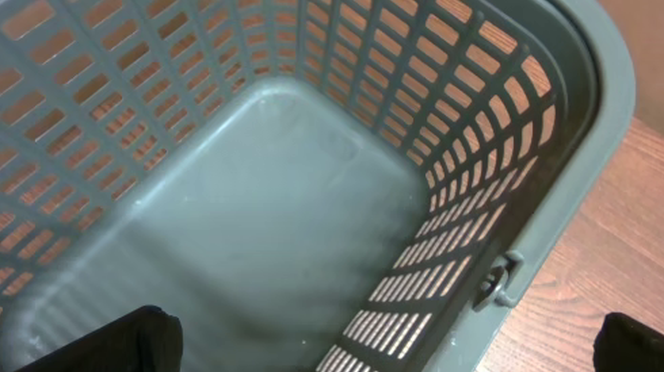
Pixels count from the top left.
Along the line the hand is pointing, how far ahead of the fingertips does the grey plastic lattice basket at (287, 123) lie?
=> The grey plastic lattice basket at (287, 123): 37.5 centimetres.
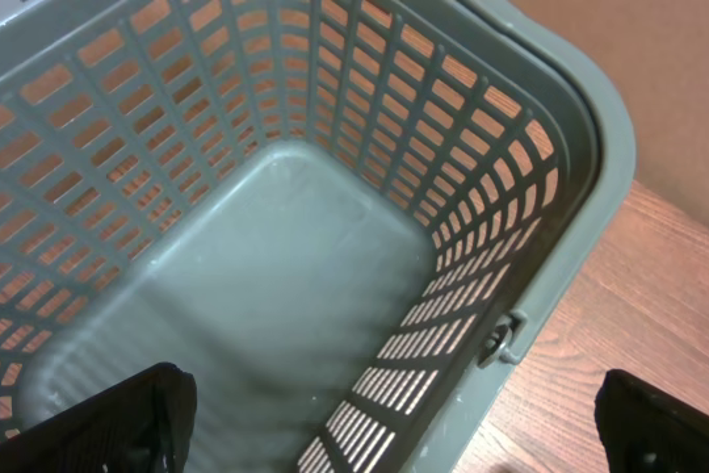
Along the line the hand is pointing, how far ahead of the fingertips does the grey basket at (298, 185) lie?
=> The grey basket at (298, 185): 37.5 centimetres.
